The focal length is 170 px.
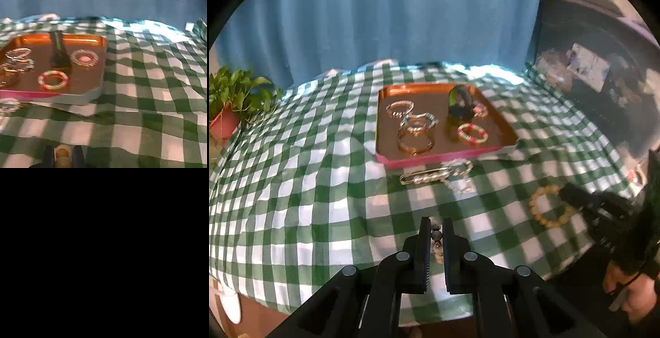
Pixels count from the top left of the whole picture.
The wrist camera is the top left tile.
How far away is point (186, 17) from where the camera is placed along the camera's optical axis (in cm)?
48.4

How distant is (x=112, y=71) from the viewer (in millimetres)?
312

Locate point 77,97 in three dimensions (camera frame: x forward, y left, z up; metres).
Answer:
(0.226, 0.034, -0.018)

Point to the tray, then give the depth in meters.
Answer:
[35,93], 0.226 meters

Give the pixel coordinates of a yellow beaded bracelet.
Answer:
(62, 164)

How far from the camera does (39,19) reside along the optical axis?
2.105 ft

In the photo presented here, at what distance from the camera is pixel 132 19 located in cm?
54.0

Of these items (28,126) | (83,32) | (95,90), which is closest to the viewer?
(28,126)

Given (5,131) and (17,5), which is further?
(17,5)

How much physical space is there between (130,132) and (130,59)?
7.66 inches

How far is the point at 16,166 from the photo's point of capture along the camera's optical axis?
15.0 centimetres

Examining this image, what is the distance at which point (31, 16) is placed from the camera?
0.618 metres

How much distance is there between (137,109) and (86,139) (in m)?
0.090

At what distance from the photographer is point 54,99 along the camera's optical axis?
0.746 feet

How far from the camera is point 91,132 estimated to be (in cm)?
19.6

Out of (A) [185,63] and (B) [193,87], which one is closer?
(B) [193,87]

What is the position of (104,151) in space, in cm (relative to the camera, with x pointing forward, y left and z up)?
(17.6, -0.3, -7.2)

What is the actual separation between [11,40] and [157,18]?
1.511 ft

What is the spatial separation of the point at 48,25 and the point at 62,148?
0.507 metres
